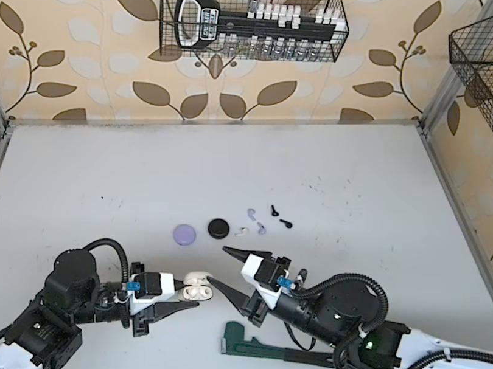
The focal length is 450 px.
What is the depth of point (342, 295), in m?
0.561
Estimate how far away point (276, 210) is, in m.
1.043
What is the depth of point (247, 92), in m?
1.181
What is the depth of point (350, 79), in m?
1.146
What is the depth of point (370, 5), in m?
0.992
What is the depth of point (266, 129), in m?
1.218
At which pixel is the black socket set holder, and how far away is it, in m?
(263, 30), 0.844 m
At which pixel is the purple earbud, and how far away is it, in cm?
(252, 211), 104.2 cm
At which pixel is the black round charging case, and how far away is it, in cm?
(218, 228), 100.6 cm
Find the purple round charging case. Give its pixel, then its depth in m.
(183, 234), 1.004 m
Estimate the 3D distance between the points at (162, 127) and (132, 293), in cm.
68.3
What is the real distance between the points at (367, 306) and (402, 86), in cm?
80.6
